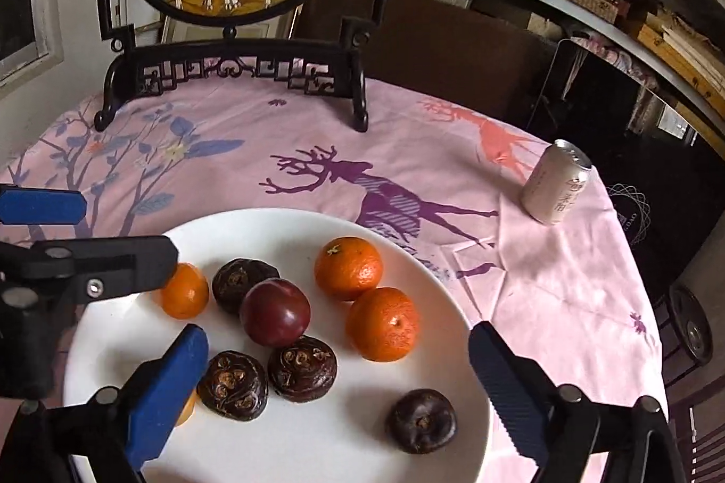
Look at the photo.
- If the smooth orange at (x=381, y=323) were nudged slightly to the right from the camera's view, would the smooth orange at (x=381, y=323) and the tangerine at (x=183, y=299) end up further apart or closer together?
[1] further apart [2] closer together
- 1
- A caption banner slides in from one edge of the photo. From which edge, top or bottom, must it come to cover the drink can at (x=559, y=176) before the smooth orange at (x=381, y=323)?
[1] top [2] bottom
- 1
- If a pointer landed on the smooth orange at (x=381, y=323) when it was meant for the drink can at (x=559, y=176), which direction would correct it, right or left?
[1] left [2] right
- 2
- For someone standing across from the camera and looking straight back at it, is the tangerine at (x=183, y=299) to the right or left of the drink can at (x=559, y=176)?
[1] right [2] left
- 1
